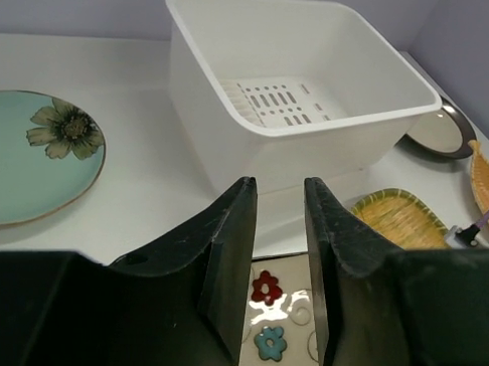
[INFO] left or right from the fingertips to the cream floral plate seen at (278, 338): Left.
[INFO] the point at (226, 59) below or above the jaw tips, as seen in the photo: Above.
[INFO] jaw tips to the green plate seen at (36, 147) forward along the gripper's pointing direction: 21 cm.
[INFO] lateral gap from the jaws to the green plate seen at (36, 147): Left by 30 cm.
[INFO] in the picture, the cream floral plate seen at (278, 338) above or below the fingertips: Below.
